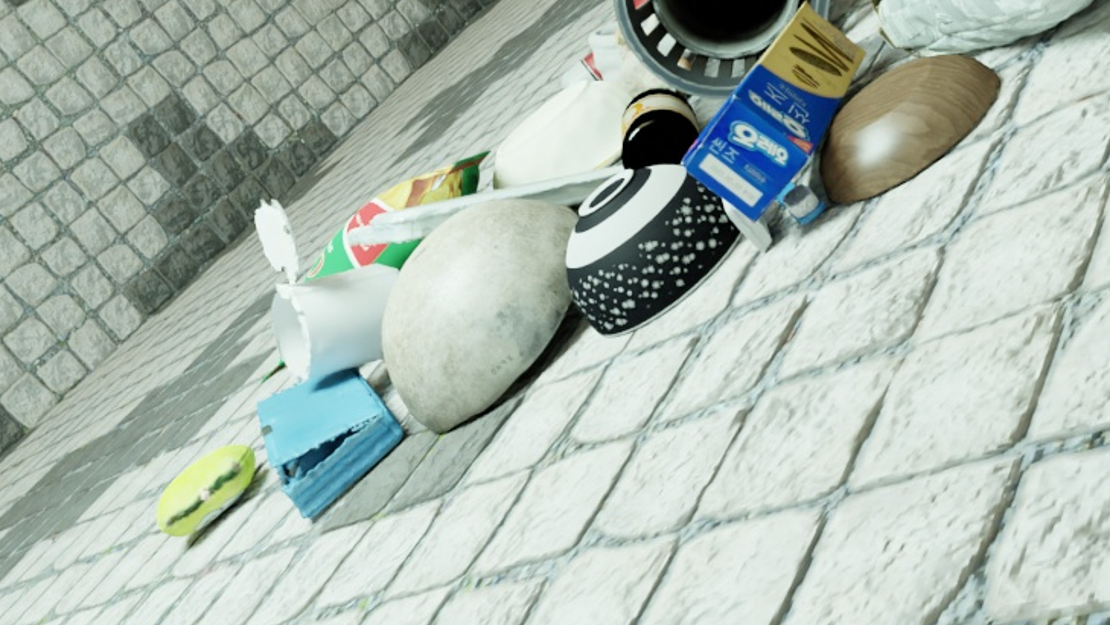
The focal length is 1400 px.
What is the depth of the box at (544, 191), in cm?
111.3
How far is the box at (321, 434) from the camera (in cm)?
105.1
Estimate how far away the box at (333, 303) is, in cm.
110.6
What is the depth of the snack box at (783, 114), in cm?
84.6
